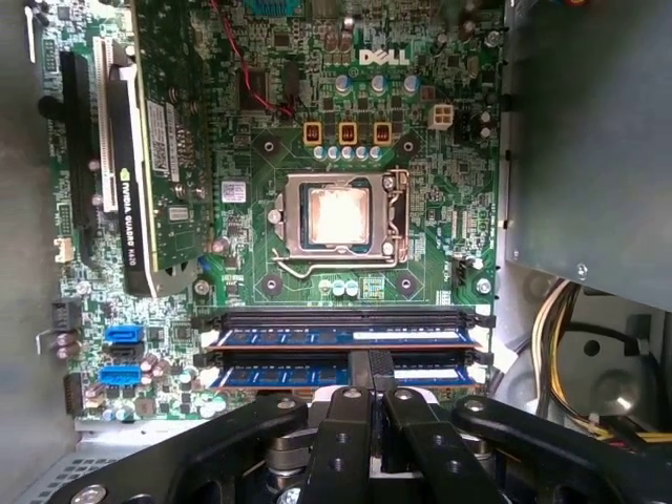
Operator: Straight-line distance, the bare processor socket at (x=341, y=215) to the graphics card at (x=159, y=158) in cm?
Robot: 9.7 cm
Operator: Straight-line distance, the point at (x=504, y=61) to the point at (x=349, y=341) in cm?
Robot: 17.2 cm
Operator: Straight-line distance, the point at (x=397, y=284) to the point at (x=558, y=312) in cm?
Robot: 9.0 cm
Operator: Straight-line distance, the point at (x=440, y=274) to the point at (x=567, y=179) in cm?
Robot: 8.2 cm
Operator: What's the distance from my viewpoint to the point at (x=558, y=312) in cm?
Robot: 22.8 cm
